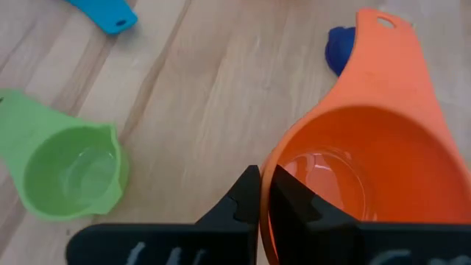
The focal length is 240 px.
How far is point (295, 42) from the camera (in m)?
0.23
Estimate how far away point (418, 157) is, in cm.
11.3
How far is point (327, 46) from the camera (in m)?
0.23
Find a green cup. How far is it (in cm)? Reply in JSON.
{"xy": [70, 173], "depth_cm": 16.2}
